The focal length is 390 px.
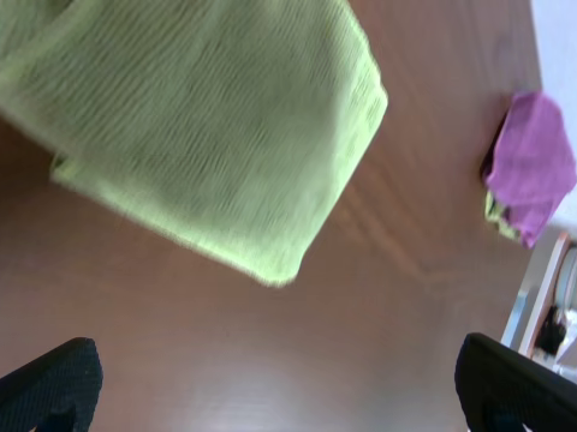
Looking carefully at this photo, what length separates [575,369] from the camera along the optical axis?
1.057 meters

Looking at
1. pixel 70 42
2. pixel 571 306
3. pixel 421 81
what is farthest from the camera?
pixel 571 306

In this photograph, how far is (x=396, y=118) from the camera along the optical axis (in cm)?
29.3

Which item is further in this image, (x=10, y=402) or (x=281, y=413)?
(x=281, y=413)

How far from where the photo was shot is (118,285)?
0.162m

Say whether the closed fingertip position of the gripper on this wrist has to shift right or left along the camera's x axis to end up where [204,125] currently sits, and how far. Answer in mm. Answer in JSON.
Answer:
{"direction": "left", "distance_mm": 21}

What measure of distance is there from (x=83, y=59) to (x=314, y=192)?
0.106m

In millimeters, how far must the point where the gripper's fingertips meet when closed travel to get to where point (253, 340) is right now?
147

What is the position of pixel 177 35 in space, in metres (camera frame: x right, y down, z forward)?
(-0.032, -0.052, 0.109)

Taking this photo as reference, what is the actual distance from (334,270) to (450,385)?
0.634 feet

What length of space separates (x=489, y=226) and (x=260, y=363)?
0.425 meters

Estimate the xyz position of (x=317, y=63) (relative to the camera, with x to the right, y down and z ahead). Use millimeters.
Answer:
(11, -60, 154)

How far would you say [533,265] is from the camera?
42.76 inches

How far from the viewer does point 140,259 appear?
0.167 m

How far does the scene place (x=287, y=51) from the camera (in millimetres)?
140

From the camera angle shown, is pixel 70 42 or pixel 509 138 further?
pixel 509 138

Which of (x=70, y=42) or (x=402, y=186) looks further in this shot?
(x=402, y=186)

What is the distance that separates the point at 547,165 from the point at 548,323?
889mm

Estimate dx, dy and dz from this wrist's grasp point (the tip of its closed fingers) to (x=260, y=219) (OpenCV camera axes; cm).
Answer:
(-0.6, -3.3, 5.6)

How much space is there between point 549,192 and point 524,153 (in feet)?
0.205

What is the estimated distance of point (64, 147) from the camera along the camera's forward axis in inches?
3.85

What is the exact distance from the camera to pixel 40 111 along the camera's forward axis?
92mm

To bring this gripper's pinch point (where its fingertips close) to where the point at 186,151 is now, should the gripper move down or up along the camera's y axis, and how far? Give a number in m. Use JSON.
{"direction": "up", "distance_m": 0.054}

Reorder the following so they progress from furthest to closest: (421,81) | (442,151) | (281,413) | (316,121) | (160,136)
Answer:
(442,151), (421,81), (281,413), (316,121), (160,136)

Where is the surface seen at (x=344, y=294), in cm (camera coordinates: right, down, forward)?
(4.2, 6.0, 30.1)

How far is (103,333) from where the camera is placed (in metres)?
0.163

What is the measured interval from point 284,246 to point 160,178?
69 millimetres
